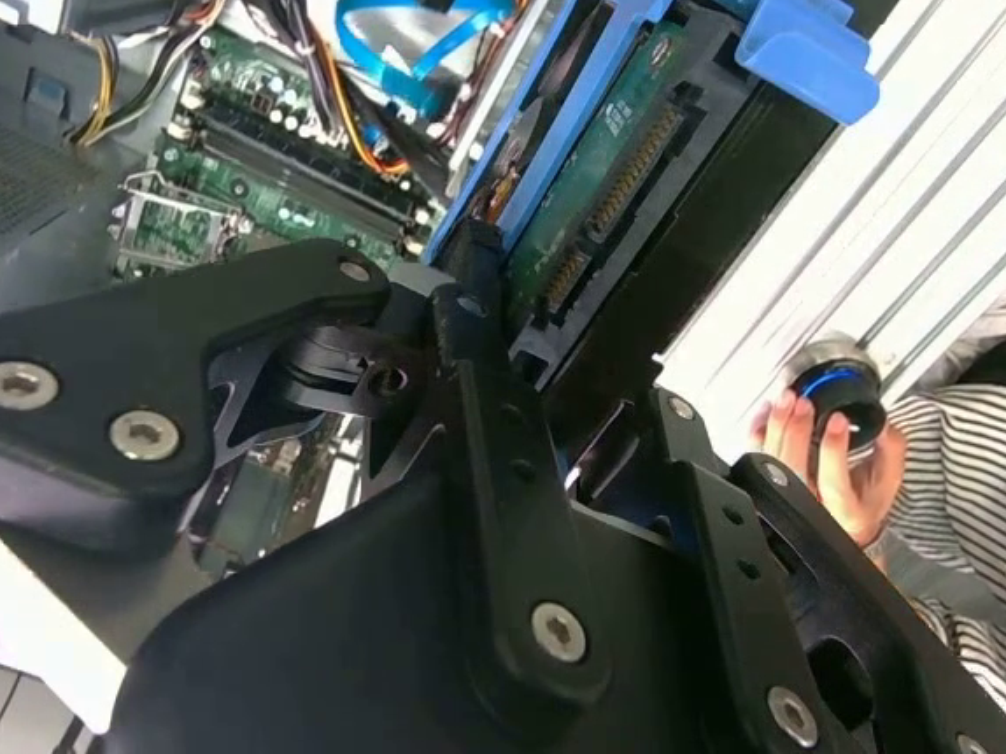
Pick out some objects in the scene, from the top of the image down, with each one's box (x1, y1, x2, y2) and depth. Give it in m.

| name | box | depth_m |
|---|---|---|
| green motherboard | [507, 23, 685, 323] | 0.118 |
| green motherboard | [116, 30, 436, 279] | 0.410 |

